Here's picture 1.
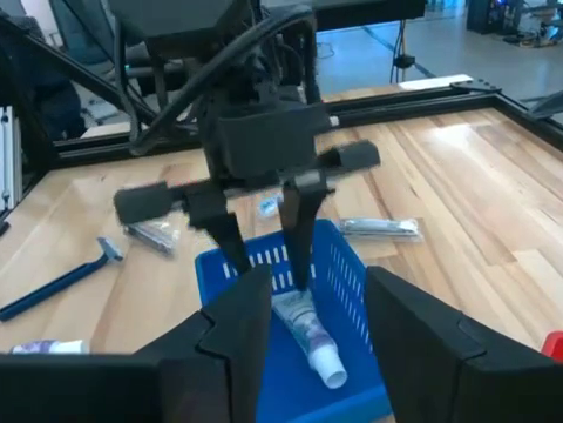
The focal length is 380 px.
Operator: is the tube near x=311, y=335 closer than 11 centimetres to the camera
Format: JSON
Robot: {"answer": false}
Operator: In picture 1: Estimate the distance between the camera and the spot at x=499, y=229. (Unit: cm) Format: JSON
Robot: {"answer_cm": 35.9}
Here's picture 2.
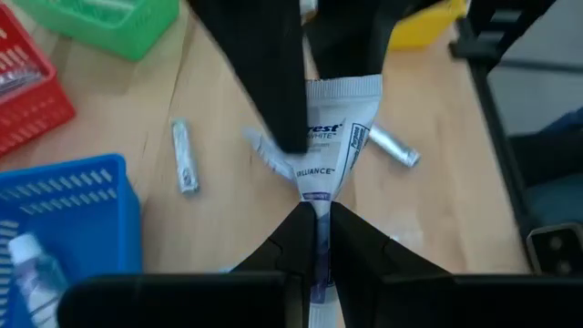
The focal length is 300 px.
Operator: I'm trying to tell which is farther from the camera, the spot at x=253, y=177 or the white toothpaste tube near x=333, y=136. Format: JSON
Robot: {"answer": "spot at x=253, y=177"}
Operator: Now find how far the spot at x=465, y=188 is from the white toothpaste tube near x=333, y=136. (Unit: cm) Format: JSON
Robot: {"answer_cm": 23.4}
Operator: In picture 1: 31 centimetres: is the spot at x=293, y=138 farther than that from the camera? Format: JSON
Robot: {"answer": false}
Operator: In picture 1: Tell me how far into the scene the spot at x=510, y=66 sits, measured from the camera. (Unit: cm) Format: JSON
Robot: {"answer_cm": 324.2}
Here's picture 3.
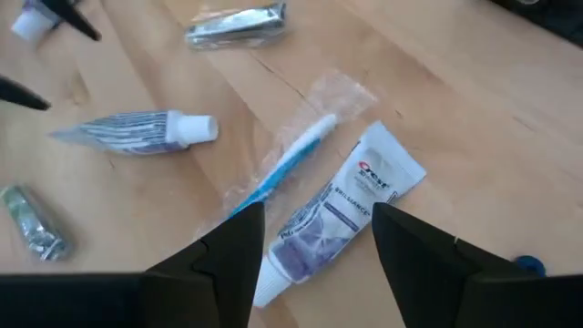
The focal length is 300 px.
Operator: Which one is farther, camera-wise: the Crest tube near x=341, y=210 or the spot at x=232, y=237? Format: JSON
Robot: {"answer": "Crest tube near x=341, y=210"}
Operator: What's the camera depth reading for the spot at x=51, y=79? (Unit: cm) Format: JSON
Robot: {"answer_cm": 25.2}
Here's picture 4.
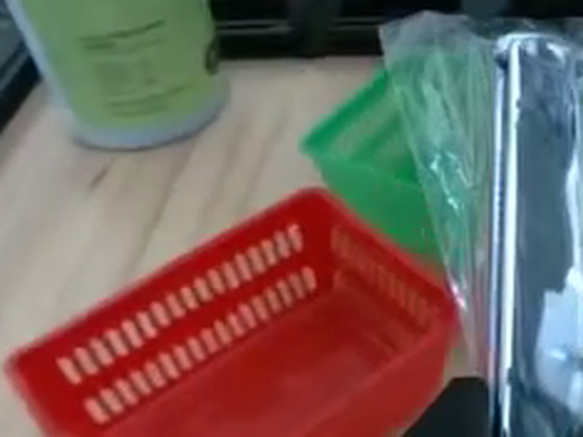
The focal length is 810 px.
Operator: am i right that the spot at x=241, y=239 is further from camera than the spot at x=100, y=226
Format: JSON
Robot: {"answer": false}
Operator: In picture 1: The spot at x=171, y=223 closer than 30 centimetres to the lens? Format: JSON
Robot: {"answer": false}
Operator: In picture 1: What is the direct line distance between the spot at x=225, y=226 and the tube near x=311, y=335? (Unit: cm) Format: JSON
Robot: {"answer_cm": 9.4}
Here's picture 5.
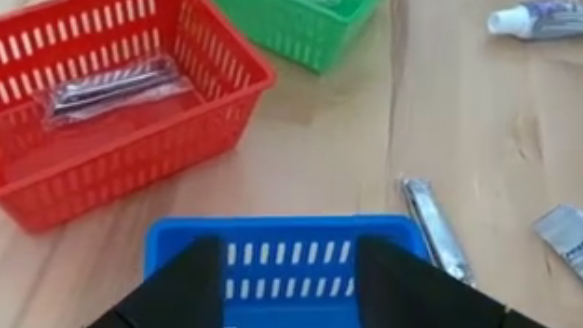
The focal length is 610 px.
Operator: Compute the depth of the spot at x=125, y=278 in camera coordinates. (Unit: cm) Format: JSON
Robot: {"answer_cm": 28.5}
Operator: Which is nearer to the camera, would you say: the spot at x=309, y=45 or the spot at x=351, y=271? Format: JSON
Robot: {"answer": "spot at x=351, y=271"}
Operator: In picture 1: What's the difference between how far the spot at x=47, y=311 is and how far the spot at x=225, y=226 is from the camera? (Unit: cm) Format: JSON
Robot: {"answer_cm": 9.9}
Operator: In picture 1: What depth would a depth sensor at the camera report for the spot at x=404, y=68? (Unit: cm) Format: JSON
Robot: {"answer_cm": 114.4}
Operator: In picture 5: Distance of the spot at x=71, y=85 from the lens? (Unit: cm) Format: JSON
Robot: {"answer_cm": 33.6}
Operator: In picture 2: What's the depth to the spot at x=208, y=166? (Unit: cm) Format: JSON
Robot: {"answer_cm": 27.3}
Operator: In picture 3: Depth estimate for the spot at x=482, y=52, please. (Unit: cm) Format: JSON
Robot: {"answer_cm": 16.1}
